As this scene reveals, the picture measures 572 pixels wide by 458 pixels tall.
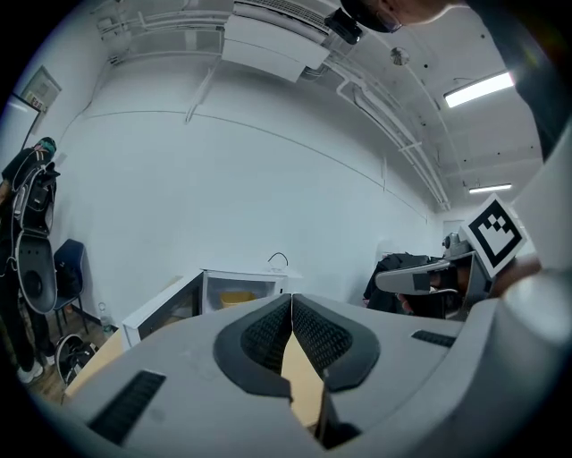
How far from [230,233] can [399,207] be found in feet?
8.730

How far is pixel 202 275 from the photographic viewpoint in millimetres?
411

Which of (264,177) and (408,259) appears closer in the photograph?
(408,259)

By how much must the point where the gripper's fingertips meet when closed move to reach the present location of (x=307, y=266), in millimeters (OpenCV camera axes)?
(184, 296, 1114)

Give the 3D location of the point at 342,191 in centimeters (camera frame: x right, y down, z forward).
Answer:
(61.4, -40.8, 140.7)

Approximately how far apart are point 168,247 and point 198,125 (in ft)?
3.257

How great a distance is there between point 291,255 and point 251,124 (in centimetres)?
122.9

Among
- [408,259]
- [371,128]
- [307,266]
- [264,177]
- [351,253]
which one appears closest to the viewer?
[408,259]

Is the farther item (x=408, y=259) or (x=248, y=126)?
(x=248, y=126)

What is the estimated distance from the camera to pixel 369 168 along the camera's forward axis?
1.634 metres

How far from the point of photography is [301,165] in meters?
1.208

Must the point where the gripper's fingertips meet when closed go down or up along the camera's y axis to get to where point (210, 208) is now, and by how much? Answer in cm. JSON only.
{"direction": "up", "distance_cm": 19.8}

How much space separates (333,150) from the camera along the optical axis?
4.513ft

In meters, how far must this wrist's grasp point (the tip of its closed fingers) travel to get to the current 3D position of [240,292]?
0.620

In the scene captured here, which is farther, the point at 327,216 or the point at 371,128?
the point at 371,128

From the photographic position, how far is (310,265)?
123.5 centimetres

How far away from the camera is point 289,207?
1.155m

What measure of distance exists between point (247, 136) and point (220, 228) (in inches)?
31.92

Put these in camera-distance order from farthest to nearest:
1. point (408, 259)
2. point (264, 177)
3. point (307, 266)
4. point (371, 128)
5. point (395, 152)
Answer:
point (395, 152) > point (371, 128) > point (307, 266) > point (264, 177) > point (408, 259)

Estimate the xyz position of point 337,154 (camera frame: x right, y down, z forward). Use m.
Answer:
(0.579, -0.861, 1.396)

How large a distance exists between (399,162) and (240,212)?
3.085 metres

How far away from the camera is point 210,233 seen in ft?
2.968

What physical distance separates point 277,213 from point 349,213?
844 millimetres

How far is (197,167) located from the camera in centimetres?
85.5

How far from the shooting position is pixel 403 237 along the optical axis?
6.663 ft

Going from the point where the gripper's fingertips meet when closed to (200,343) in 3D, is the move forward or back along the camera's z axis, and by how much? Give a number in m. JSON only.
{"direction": "back", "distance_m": 0.064}

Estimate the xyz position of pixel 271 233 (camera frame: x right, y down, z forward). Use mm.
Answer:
(-131, 36, 1090)
